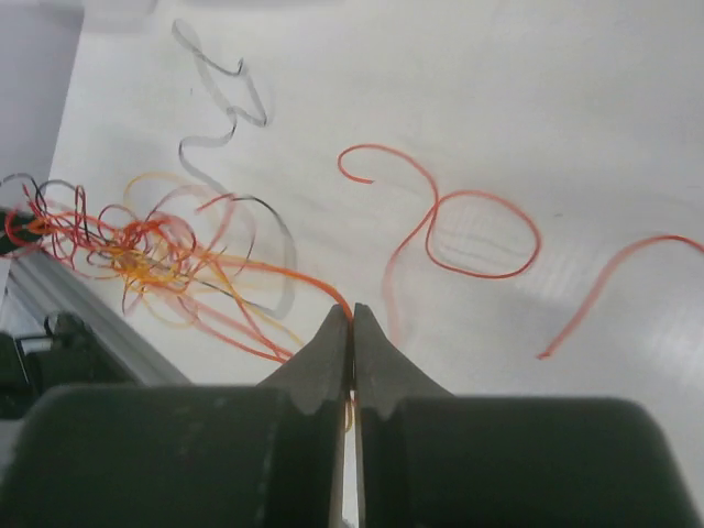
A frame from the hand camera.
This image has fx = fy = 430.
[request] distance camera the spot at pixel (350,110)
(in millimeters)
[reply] 346 millimeters.
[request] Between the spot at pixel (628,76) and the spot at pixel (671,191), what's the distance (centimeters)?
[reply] 7.1 centimeters.
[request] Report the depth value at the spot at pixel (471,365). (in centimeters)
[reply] 28.0 centimeters.
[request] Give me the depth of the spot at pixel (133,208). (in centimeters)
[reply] 50.2 centimeters.
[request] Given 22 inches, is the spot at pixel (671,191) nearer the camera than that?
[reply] Yes.
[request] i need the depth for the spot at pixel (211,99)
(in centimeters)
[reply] 44.2 centimeters.
